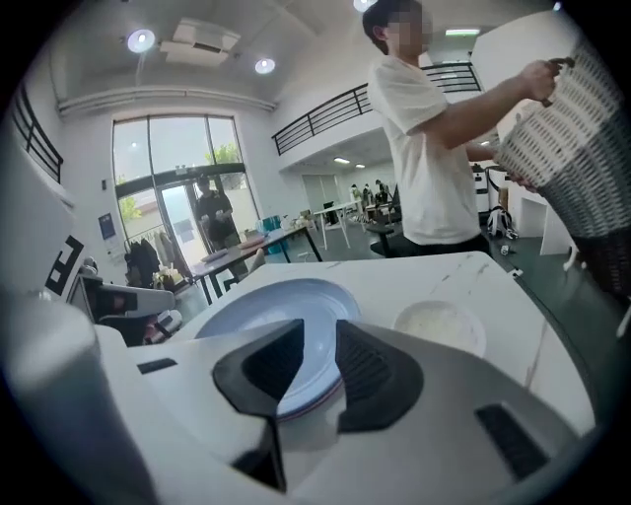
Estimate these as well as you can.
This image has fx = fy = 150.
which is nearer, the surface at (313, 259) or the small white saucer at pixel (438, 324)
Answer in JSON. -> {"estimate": "small white saucer at pixel (438, 324)"}
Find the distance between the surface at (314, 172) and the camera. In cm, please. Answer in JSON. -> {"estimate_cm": 614.2}
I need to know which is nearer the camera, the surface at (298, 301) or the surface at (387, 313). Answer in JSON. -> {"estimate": "surface at (387, 313)"}
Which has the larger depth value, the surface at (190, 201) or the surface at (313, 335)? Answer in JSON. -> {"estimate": "surface at (190, 201)"}
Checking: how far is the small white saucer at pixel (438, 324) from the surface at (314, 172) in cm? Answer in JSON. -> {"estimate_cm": 695.8}
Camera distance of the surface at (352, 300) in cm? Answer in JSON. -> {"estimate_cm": 21.3}
